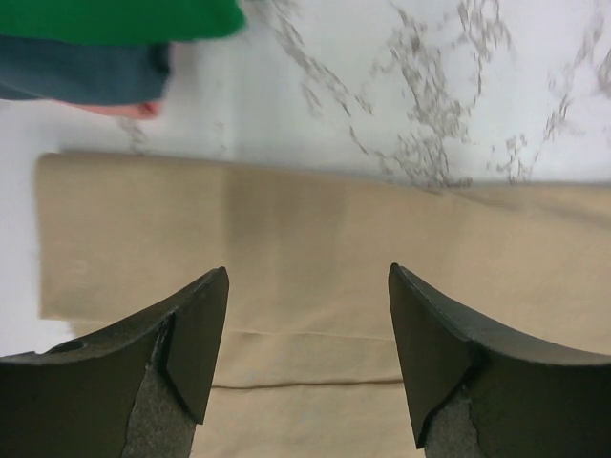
[request] Find the distance between pixel (131, 80) and the camera.
[reply] 14.9 cm
[request] does the camera sit more than 10 cm from pixel (212, 290)
Yes or no?
[reply] yes
[request] Tell me the distance from the camera to pixel (69, 156).
[reply] 19.4 cm
[request] What's the camera's distance to pixel (17, 159)?
[reply] 19.4 cm
